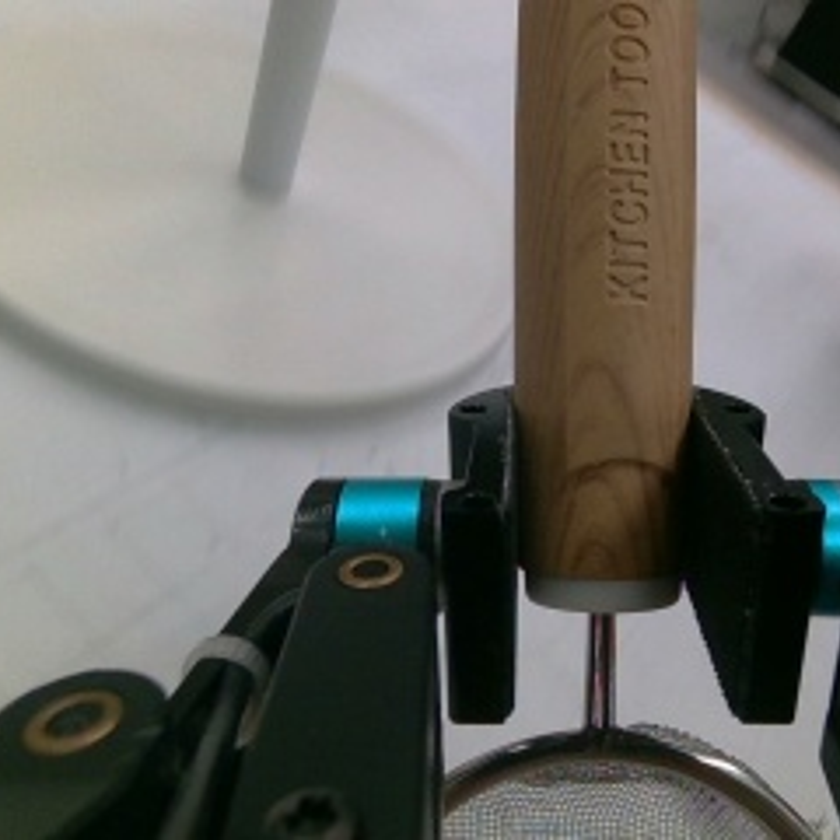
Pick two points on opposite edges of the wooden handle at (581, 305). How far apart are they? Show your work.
True span ~ 2.0 cm
Edge pixels: (514, 304), (689, 307)
Span in the image = sqrt((689 - 514)**2 + (307 - 304)**2) = 175 px
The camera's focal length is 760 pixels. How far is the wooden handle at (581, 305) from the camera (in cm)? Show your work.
Distance from the camera = focal length * true span / span in the image = 760 * 2.0 / 175 = 8.7 cm
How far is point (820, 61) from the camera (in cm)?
279.9
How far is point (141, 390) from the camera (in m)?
0.21
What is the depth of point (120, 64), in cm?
28.9
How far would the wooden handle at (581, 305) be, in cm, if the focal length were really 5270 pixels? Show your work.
Distance from the camera = focal length * true span / span in the image = 5270 * 2.0 / 175 = 60.2 cm
